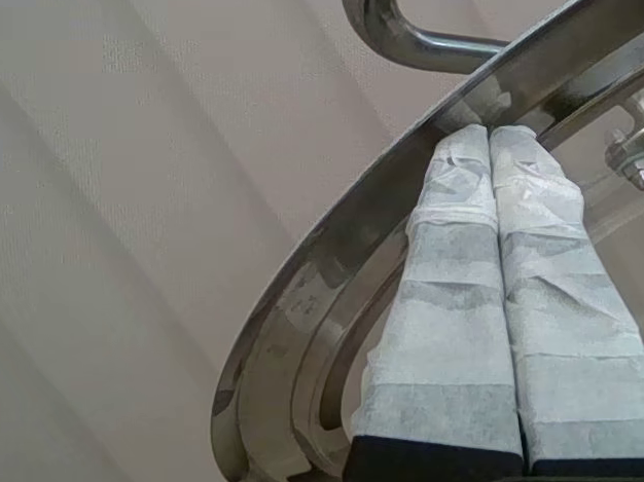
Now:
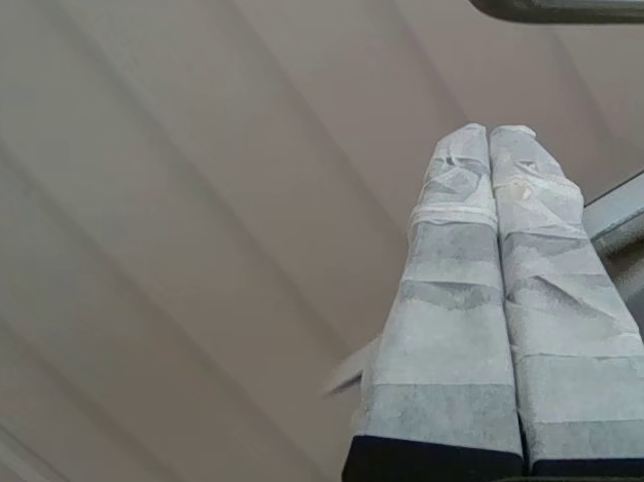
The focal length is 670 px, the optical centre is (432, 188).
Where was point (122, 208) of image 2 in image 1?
[99, 363]
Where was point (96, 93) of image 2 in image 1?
[81, 239]
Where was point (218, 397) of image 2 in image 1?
out of view
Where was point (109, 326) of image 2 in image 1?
out of view
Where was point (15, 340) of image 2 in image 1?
out of view
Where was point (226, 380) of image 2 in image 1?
out of view
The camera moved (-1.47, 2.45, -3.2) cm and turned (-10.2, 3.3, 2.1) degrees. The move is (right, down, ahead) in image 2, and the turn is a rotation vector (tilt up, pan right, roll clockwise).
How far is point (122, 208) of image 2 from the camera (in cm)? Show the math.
Match in image 1: (99, 363)
Lens distortion: small
Corrected for the turn = (99, 363) rotated by (10.2, -3.3, -2.1) degrees = (66, 256)
Parallax in x = 66 - 122 = -56 px
Pixels from centre = 66 - 432 = -366 px
Depth = (focal length * move right - pixels from centre * move ahead) / parallax = (670 * (-1.47) - (-366) * (-3.2)) / (-56) = (-984.9 - 1171.2) / (-56) = -2156.1 / (-56) = 38.5 cm
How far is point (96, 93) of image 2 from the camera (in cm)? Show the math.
Match in image 1: (81, 239)
Lens distortion: small
Corrected for the turn = (81, 239) rotated by (10.2, -3.3, -2.1) degrees = (30, 133)
Parallax in x = 30 - 96 = -66 px
Pixels from centre = 30 - 432 = -402 px
Depth = (focal length * move right - pixels from centre * move ahead) / parallax = (670 * (-1.47) - (-402) * (-3.2)) / (-66) = (-984.9 - 1286.4) / (-66) = -2271.3 / (-66) = 34.4 cm
